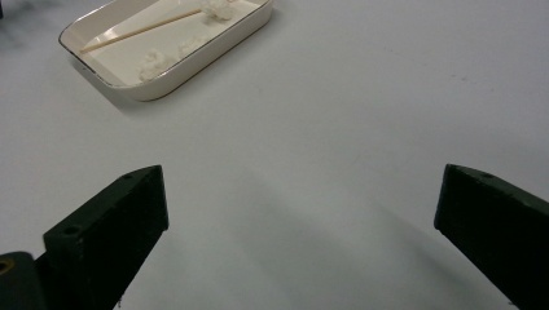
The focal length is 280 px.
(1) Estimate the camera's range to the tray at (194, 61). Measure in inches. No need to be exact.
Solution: Approximately 7 inches
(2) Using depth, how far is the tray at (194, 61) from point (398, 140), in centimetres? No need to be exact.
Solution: Approximately 14 centimetres
